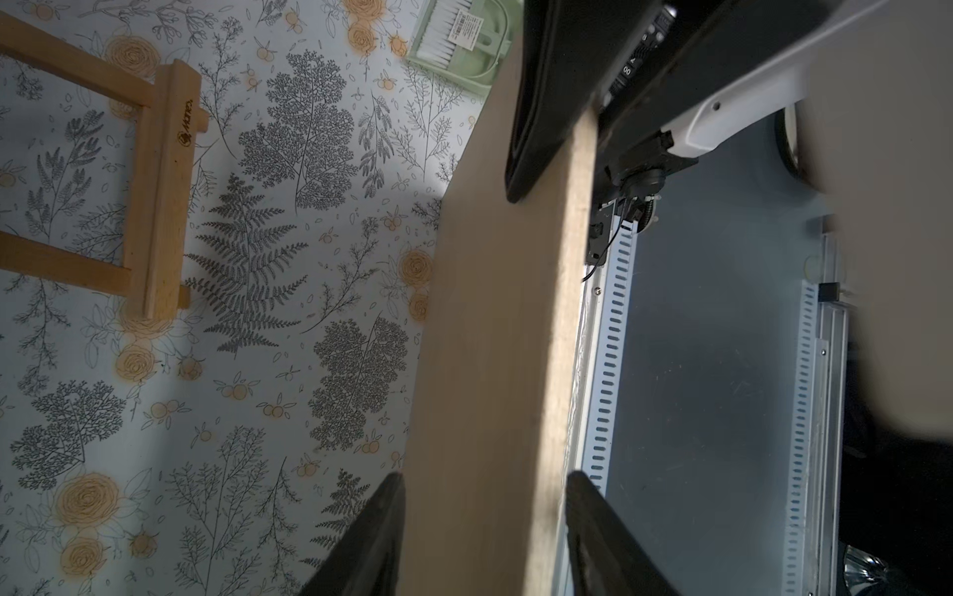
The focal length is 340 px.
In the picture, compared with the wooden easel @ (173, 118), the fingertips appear lower.
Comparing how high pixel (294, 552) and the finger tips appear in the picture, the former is lower.
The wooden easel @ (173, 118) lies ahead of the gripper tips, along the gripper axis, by 23.2 cm.
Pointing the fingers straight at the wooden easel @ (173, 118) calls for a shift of 24.3 cm left and 8.6 cm up.
